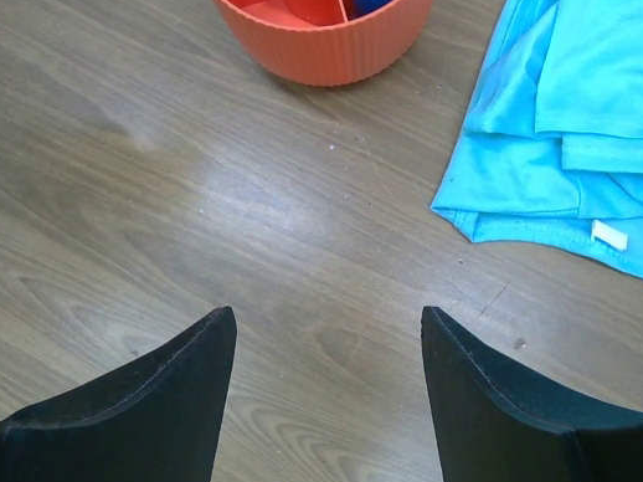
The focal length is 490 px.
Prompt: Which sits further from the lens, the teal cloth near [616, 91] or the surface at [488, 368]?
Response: teal cloth near [616, 91]

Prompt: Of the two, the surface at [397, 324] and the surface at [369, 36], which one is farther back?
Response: surface at [397, 324]

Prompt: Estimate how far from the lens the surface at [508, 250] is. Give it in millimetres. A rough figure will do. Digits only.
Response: 327

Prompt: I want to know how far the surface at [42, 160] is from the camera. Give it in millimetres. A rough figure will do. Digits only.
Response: 376

